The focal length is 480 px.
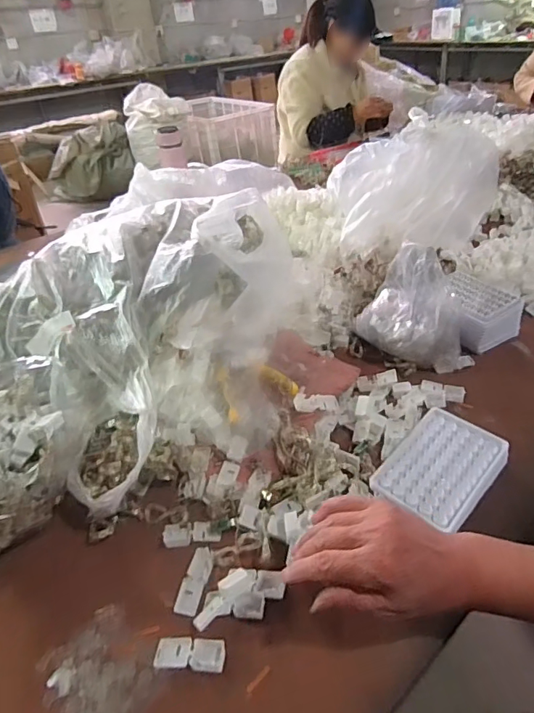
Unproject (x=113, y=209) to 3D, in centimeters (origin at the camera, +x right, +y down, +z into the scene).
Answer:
(-36.4, -35.9, 114.5)

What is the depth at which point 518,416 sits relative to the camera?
605 millimetres

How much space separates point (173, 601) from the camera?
0.476m

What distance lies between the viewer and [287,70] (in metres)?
1.774

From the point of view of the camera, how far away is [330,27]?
5.429 ft

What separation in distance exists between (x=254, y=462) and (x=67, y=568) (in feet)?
0.679

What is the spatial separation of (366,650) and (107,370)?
0.397m

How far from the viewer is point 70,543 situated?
0.551 metres

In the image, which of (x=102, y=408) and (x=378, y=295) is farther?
(x=378, y=295)

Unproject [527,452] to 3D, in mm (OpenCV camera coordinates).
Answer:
(305, 109, 558)

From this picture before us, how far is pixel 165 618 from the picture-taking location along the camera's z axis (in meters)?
0.465

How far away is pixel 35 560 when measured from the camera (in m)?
0.544

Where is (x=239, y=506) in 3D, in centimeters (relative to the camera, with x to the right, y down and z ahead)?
(-2.6, 14.9, 52.6)

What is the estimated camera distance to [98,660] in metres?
0.452

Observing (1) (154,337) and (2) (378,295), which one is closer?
(1) (154,337)

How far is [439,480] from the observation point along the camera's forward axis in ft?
1.694

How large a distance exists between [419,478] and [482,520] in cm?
7.7

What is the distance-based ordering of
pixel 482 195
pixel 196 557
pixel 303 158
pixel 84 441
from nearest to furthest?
pixel 196 557 → pixel 84 441 → pixel 482 195 → pixel 303 158

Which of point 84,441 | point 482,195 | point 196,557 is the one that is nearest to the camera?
point 196,557

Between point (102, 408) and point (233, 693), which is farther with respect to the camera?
point (102, 408)

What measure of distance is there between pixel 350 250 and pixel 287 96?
1.282 meters

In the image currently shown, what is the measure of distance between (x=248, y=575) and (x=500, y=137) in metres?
1.285

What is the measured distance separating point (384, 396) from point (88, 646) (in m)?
0.404
